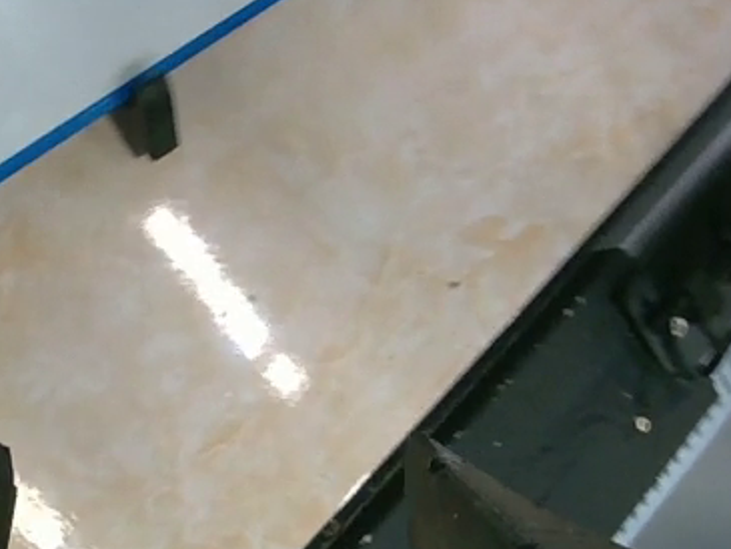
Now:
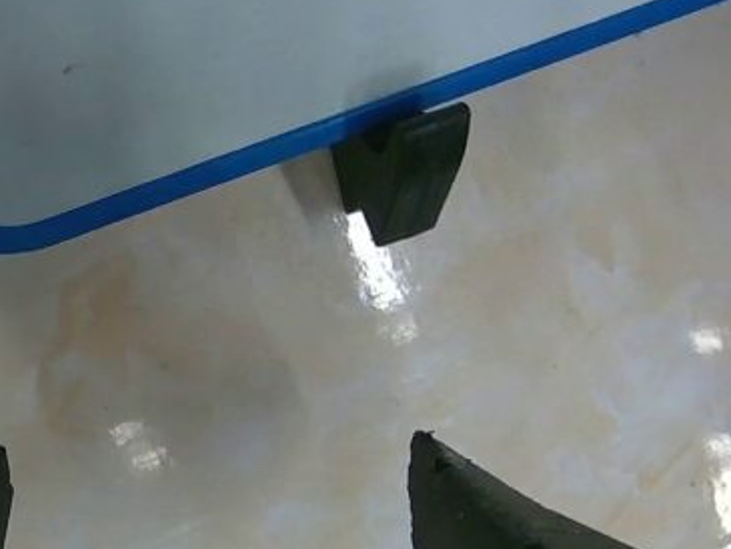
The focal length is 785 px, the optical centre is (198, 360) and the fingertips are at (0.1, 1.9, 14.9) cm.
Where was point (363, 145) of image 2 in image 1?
[125, 107]
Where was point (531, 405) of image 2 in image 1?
[284, 246]
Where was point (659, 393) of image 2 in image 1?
[356, 223]
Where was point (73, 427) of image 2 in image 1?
[19, 316]
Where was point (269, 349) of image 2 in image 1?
[118, 243]
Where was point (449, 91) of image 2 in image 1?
[161, 70]
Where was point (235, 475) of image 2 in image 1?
[123, 326]
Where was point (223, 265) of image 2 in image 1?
[77, 199]
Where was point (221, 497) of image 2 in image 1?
[119, 342]
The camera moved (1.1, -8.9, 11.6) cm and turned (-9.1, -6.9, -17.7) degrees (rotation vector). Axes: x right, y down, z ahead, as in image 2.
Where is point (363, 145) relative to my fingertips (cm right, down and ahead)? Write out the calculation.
Same point in image 1: (125, 107)
Lens distortion: small
Without the rotation = (125, 107) rotated by (9.1, 6.9, 17.7) degrees = (323, -34)
Parallax in y = -34 − 145 = -179 px
Pixels from centre = -34 − 360 = -394 px
Depth = (focal length × move down − pixels from centre × move ahead) ÷ parallax = (785 × (-8.9) − (-394) × 11.6) ÷ (-179) = (-6986.5 − (-4570.4)) ÷ (-179) = -2416.1 ÷ (-179) = 13.5 cm
Right of the camera = (x − centre x) × depth ÷ focal length = (363 − 198) × 13.5 ÷ 785 = 2.8 cm
Down from the camera = (y − centre y) × depth ÷ focal length = (145 − 360) × 13.5 ÷ 785 = -3.7 cm
Offset = (right, down, depth) − fingertips = (2.8, -3.7, 13.5) − (0.1, 1.9, 14.9) = (2.7, -5.6, -1.4) cm
Between the fingers? no
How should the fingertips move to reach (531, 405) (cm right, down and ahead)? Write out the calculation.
Same point in image 1: (284, 246)
Lens distortion: small
Without the rotation = (284, 246) rotated by (9.1, 6.9, 17.7) degrees = (437, 161)
Parallax in y = 161 − 405 = -244 px
Pixels from centre = 161 − 360 = -199 px
Depth = (focal length × move down − pixels from centre × move ahead) ÷ parallax = (785 × (-8.9) − (-199) × 11.6) ÷ (-244) = (-6986.5 − (-2308.4)) ÷ (-244) = -4678.1 ÷ (-244) = 19.2 cm
Right of the camera = (x − centre x) × depth ÷ focal length = (531 − 198) × 19.2 ÷ 785 = 8.1 cm
Down from the camera = (y − centre y) × depth ÷ focal length = (405 − 360) × 19.2 ÷ 785 = 1.1 cm
Offset = (right, down, depth) − fingertips = (8.1, 1.1, 19.2) − (0.1, 1.9, 14.9) = (8.0, -0.8, 4.3) cm
Between the fingers? no
